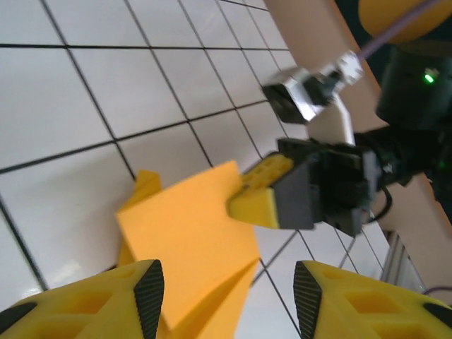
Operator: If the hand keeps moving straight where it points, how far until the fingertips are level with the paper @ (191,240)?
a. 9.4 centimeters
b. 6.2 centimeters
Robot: a
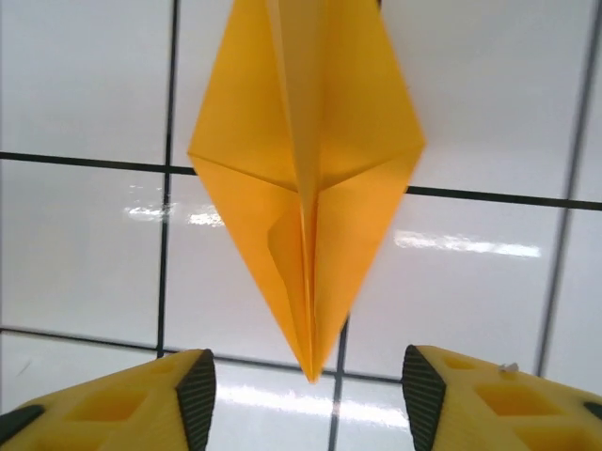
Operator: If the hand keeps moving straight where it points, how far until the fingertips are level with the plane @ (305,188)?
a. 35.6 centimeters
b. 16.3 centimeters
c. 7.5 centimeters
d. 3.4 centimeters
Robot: c
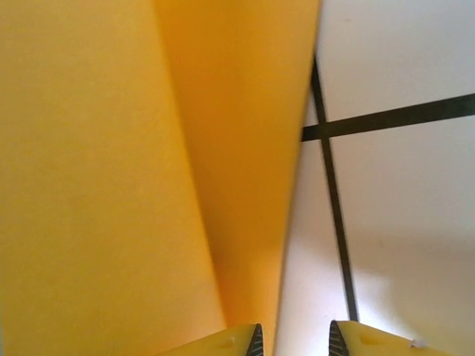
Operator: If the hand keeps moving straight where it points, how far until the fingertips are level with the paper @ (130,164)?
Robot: 1.7 centimeters
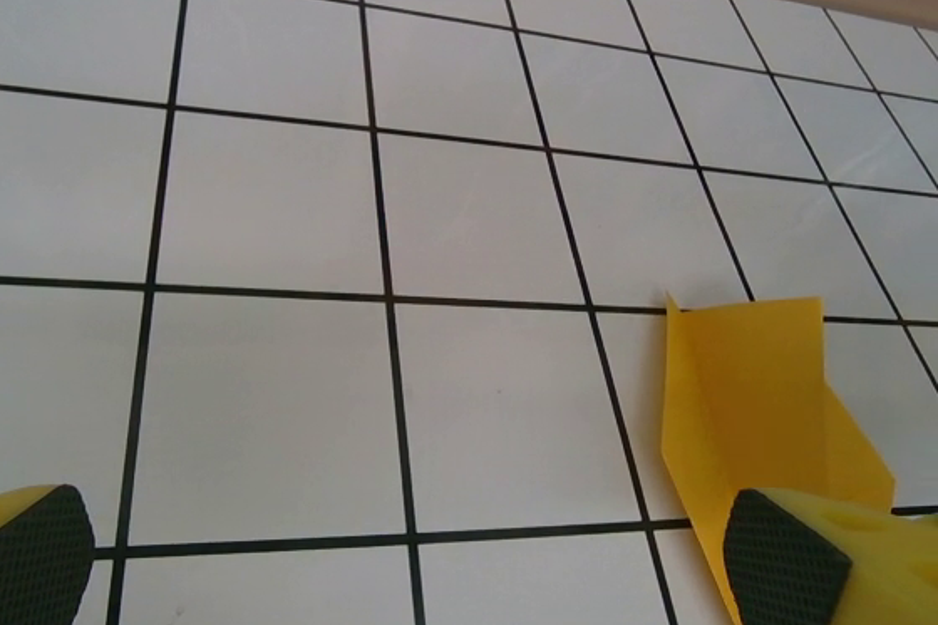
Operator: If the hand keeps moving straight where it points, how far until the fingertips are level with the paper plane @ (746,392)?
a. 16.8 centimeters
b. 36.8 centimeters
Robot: a
